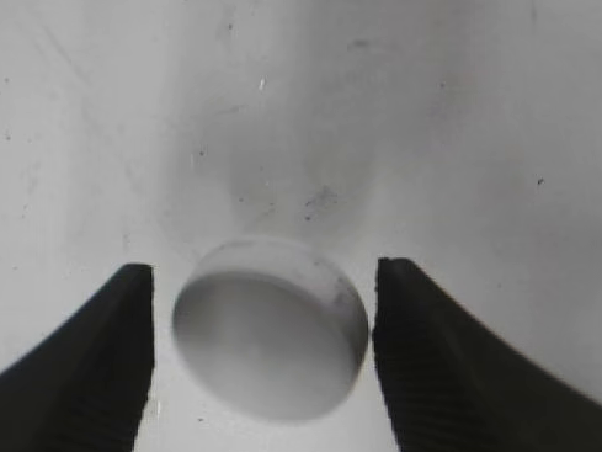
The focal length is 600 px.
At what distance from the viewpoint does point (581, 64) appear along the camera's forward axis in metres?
0.157

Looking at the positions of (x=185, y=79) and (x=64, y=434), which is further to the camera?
(x=185, y=79)

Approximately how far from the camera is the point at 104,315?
94 millimetres

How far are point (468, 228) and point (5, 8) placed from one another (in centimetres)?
13.9

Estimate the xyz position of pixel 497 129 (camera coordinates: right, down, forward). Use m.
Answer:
(0.052, -0.026, 0.162)

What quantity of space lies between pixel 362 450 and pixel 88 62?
0.135 m

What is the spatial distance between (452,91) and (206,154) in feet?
0.224

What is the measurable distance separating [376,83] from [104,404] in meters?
0.107

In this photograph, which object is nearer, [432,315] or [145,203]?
[432,315]

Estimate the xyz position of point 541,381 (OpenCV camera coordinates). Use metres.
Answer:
(0.031, 0.020, 0.081)

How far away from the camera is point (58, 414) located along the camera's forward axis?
0.071m

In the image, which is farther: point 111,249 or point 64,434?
point 111,249

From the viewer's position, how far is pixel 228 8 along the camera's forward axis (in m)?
0.156

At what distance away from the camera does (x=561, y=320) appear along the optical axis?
0.567 ft

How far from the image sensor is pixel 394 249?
0.557ft

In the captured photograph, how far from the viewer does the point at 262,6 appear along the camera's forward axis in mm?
156

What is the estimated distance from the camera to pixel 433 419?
9.1 centimetres
